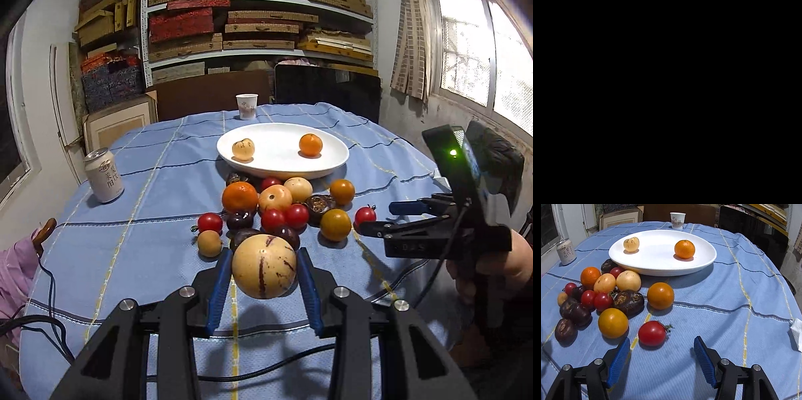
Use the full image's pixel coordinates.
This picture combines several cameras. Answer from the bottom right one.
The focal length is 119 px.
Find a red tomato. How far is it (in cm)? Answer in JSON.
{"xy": [652, 333], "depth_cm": 12.3}
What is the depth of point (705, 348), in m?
0.094
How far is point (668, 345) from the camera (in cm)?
13.7
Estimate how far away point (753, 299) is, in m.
0.172
